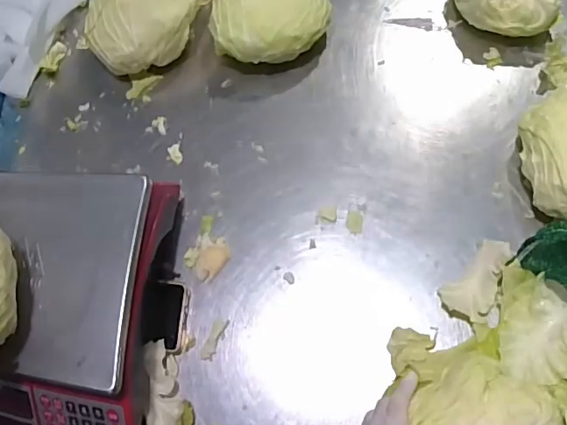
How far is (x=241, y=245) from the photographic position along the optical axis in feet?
2.027

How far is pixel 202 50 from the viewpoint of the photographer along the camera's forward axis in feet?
2.458

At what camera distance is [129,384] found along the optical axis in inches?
19.61

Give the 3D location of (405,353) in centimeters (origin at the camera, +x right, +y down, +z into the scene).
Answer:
(11.9, 14.3, 52.1)

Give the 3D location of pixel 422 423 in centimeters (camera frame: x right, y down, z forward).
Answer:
(11.5, 18.8, 44.1)

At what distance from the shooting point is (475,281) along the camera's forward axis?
0.552 meters

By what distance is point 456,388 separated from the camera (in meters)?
0.449

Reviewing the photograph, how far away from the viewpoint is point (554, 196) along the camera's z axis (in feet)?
1.715

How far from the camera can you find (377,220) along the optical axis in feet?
1.983

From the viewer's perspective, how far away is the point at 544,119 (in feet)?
1.767

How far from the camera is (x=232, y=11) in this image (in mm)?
668

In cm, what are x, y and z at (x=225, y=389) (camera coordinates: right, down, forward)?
(-7.1, 18.9, 56.7)
